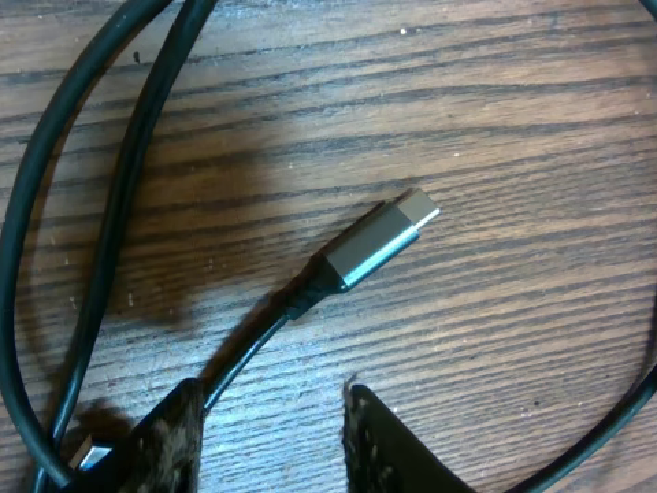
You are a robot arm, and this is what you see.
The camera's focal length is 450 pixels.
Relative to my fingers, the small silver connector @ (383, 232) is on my right.
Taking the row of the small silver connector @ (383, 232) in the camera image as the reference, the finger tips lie below it.
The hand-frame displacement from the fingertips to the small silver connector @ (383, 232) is 1.0 inches right, 1.2 inches up and 0.9 inches forward.
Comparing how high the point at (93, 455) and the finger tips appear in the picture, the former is lower.
